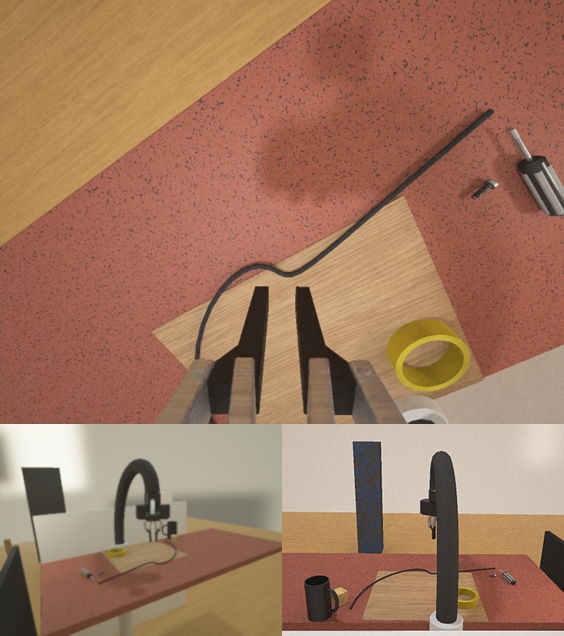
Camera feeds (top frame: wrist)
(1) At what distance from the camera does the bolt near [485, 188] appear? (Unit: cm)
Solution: 21.6 centimetres
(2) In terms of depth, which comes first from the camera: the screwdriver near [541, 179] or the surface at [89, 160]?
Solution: the screwdriver near [541, 179]
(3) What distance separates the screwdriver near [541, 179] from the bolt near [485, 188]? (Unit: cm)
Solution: 4.5 centimetres
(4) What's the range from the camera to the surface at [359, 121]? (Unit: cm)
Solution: 20.5 centimetres
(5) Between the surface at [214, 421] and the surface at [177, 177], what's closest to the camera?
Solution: the surface at [177, 177]
